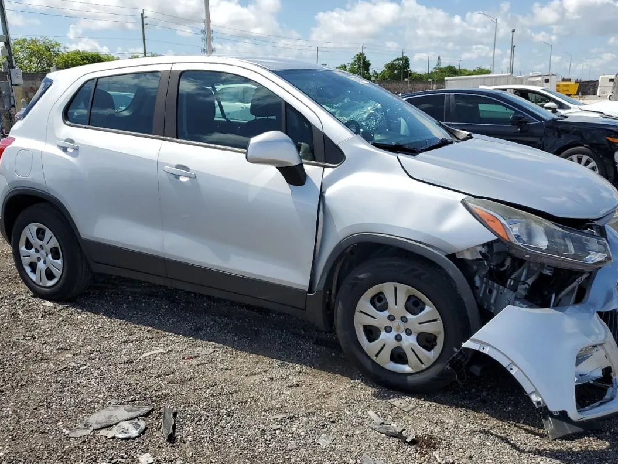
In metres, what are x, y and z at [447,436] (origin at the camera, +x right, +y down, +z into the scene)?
(0.69, 1.02, 2.91)

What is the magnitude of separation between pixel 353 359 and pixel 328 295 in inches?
15.6

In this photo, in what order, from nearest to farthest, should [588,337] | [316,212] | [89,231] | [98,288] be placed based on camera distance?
[588,337], [316,212], [89,231], [98,288]

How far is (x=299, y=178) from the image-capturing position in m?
3.37

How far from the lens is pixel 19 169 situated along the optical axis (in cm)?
453

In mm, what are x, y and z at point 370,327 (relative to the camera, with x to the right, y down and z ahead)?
(347, 540, 3316)

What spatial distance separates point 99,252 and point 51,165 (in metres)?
0.74

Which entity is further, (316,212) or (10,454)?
(316,212)

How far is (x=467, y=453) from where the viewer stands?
278 centimetres

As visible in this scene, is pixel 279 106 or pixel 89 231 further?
pixel 89 231

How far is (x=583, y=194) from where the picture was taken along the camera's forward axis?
3.21m

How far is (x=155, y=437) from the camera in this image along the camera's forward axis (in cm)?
295

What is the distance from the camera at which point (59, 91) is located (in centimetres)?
453

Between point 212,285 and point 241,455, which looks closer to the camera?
point 241,455

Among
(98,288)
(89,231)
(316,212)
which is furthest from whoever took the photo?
(98,288)

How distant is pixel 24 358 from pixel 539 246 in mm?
3205

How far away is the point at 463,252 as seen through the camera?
118 inches

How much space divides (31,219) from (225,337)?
181cm

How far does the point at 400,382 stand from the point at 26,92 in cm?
3699

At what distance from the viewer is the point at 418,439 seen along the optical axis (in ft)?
9.52

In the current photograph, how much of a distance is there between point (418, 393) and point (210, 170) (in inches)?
72.0

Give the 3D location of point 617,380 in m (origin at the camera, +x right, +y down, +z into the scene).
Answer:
(1.54, 0.74, 2.91)

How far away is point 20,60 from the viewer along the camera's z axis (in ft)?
253
